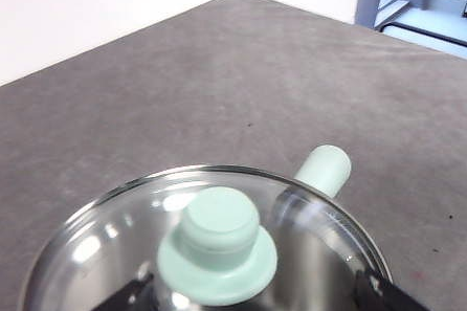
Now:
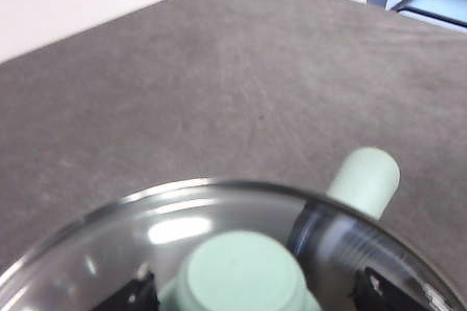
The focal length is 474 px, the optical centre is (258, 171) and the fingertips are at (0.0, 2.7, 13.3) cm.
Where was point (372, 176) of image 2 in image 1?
[328, 166]
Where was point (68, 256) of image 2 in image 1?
[111, 213]
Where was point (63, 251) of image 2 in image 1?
[106, 210]
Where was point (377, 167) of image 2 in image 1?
[332, 159]
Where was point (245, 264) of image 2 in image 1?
[223, 204]
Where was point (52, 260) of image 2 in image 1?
[99, 216]
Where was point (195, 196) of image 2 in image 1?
[193, 178]
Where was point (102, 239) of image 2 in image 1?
[133, 203]
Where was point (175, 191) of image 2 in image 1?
[179, 173]
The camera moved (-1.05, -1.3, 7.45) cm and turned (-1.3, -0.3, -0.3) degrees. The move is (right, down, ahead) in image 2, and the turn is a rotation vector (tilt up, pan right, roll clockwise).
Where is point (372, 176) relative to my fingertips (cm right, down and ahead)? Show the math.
Match in image 1: (328, 166)
Lens distortion: small
Corrected for the turn = (328, 166) rotated by (1.3, 0.3, 0.3) degrees = (331, 156)
Disparity in x = 331 - 372 = -41 px
Pixels from centre = 331 - 258 = 73 px
Depth = (focal length * move right - pixels from centre * move ahead) / disparity = (474 * (-1.05) - 73 * 7.45) / (-41) = (-497.7 - 543.85) / (-41) = -1041.55 / (-41) = 25.4 cm
Right of the camera = (x - centre x) * depth / focal length = (372 - 258) * 25.4 / 474 = 6.1 cm
Down from the camera = (y - centre y) * depth / focal length = (176 - 171) * 25.4 / 474 = 0.3 cm
Offset = (right, down, depth) - fingertips = (6.1, 0.3, 25.4) - (0.0, 2.7, 13.3) = (6.1, -2.4, 12.1) cm
Between the fingers? no
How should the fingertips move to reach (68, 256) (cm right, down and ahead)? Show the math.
Match in image 1: (111, 213)
Lens distortion: small
Corrected for the turn = (111, 213) rotated by (1.3, 0.3, 0.3) degrees = (114, 201)
Disparity in y = 201 - 256 = -55 px
Pixels from centre = 201 - 171 = 30 px
Depth = (focal length * move down - pixels from centre * move ahead) / disparity = (474 * (-1.3) - 30 * 7.45) / (-55) = (-616.2 - 223.5) / (-55) = -839.7 / (-55) = 15.3 cm
Right of the camera = (x - centre x) * depth / focal length = (68 - 258) * 15.3 / 474 = -6.1 cm
Down from the camera = (y - centre y) * depth / focal length = (256 - 171) * 15.3 / 474 = 2.7 cm
Offset = (right, down, depth) - fingertips = (-6.1, 2.7, 15.3) - (0.0, 2.7, 13.3) = (-6.1, 0.0, 2.0) cm
Between the fingers? no
